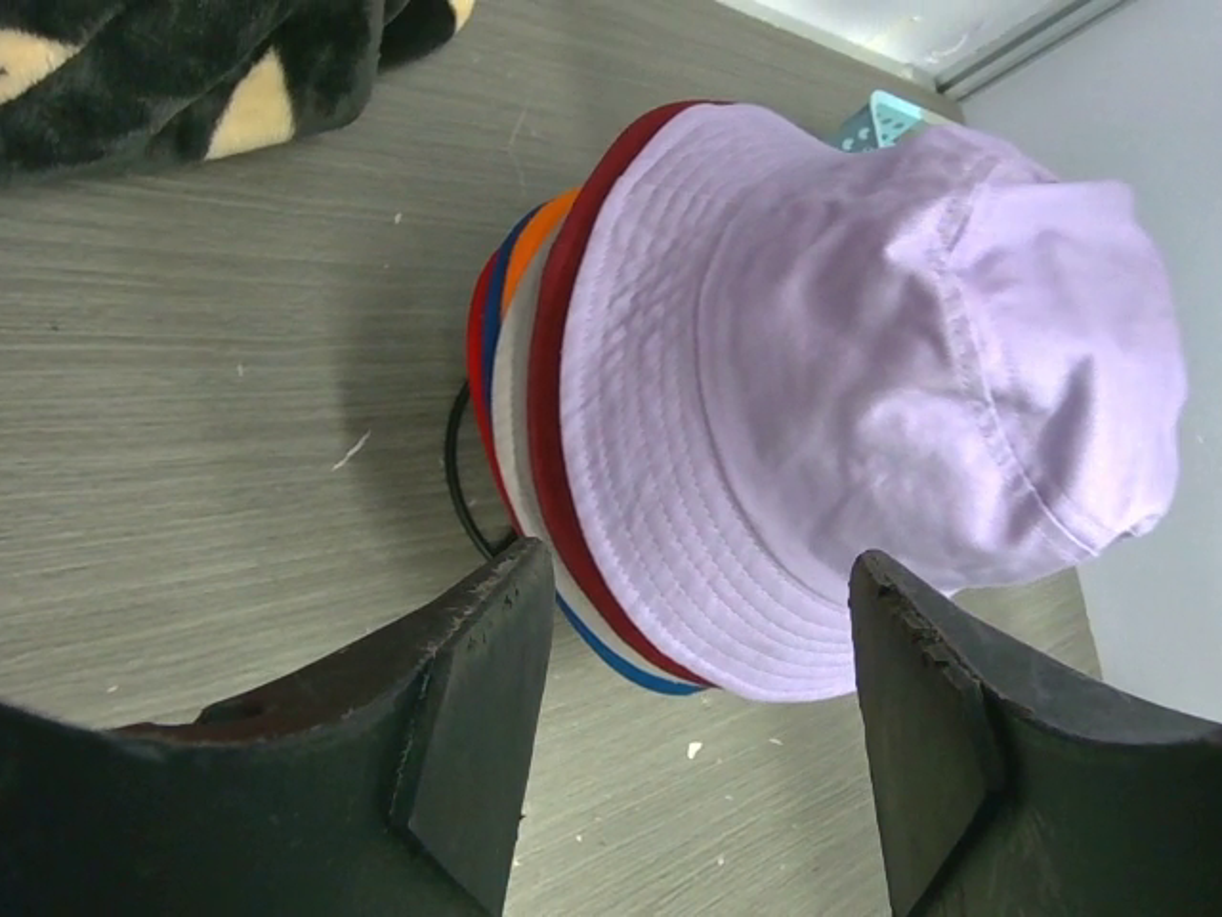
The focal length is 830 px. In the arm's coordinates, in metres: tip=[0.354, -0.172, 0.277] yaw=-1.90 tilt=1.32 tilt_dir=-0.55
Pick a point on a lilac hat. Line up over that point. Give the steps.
Lilac hat: pixel (869, 371)
Going straight down, the gripper lands at: (291, 681)
Offset right in the image ≈ 0.065 m
Offset up in the image ≈ 0.063 m
Image right, in the arm's axes = (cos(yaw), sin(yaw)) = (cos(-1.90), sin(-1.90)) = (-0.323, -0.946)
Image up, in the arm's axes = (-sin(yaw), cos(yaw)) = (0.946, -0.323)
Move = offset right × image right + offset up × image up = 0.065 × (-0.323, -0.946) + 0.063 × (0.946, -0.323) = (0.039, -0.082) m
Goal = tip + move = (0.354, -0.172) + (0.039, -0.082) = (0.393, -0.254) m
Length of the move = √(0.039² + (-0.082)²) = 0.091 m
Lined up to begin with (within 0.02 m)? 0.091 ≥ 0.02, so no
